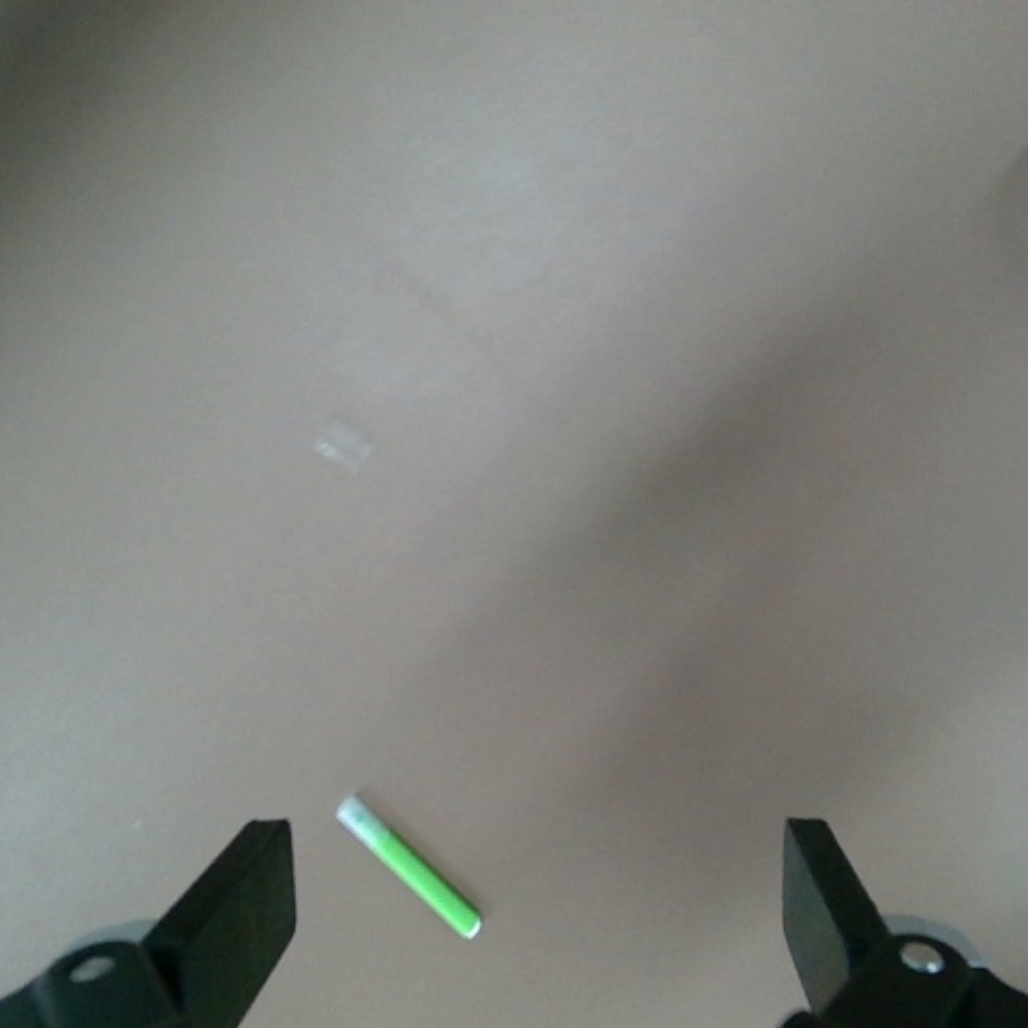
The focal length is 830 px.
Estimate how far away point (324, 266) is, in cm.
46.3
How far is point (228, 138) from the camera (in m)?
0.444
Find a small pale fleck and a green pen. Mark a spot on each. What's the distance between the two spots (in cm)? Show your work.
Small pale fleck: at (341, 444), depth ≈ 48.9 cm
Green pen: at (388, 847), depth ≈ 55.5 cm
Offset in the image plane ≈ 26.4 cm
Depth offset = 55.5 - 48.9 = 6.6 cm
Straight-line distance = √(offset in the image plane² + depth offset²) = √(26.4² + 6.6²) = 27.2 cm
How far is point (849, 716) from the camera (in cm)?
54.2
